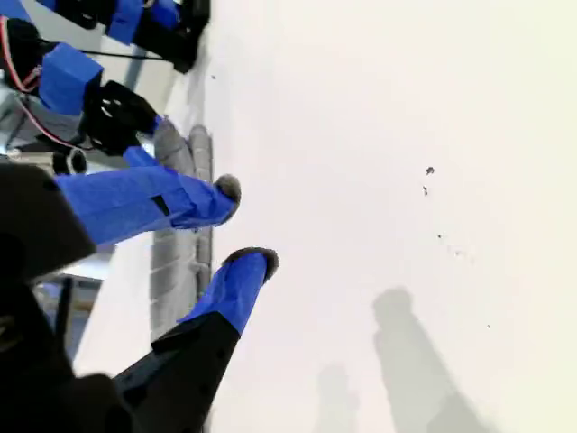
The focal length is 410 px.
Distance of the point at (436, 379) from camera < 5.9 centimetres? no
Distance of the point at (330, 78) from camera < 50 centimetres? yes
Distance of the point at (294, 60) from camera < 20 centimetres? no
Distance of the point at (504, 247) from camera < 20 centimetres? yes
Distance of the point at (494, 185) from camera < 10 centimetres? no
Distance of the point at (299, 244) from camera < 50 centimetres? yes
